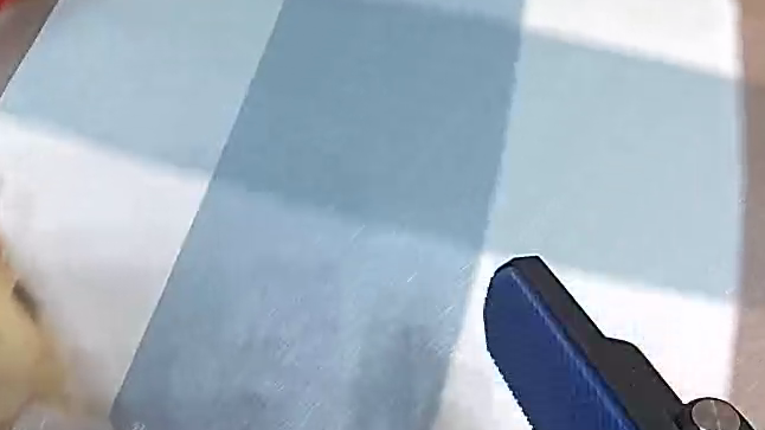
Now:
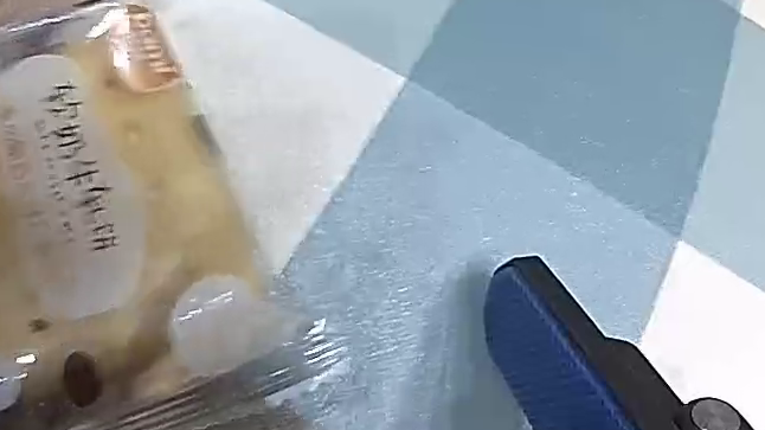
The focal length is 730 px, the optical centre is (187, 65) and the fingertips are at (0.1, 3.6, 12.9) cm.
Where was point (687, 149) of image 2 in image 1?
[481, 169]
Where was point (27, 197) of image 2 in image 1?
out of view
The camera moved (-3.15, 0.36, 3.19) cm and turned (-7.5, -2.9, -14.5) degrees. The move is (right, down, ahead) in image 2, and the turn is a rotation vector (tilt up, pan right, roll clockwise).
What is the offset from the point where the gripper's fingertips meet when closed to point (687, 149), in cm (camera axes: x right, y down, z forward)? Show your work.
Same point in image 1: (481, 169)
Lens distortion: too large to triangulate
Depth by eye ≈ 11.9 cm
Right of the camera ≈ 9.9 cm
Down from the camera ≈ 1.7 cm
From the fingertips = (right, down, depth) - fingertips = (9.9, 1.7, 11.9) - (0.1, 3.6, 12.9) = (9.8, -1.9, -1.0) cm
Between the fingers? no
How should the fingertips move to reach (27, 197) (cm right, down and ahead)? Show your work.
Same point in image 1: out of view, so can't triangulate
Depth by eye ≈ 11.0 cm
Right of the camera = (x - centre x) × depth / focal length = (27 - 187) × 11.0 / 730 = -2.4 cm
Down from the camera = (y - centre y) × depth / focal length = (197 - 65) × 11.0 / 730 = 2.0 cm
From the fingertips = (right, down, depth) - fingertips = (-2.4, 2.0, 11.0) - (0.1, 3.6, 12.9) = (-2.5, -1.6, -1.9) cm
Between the fingers? no
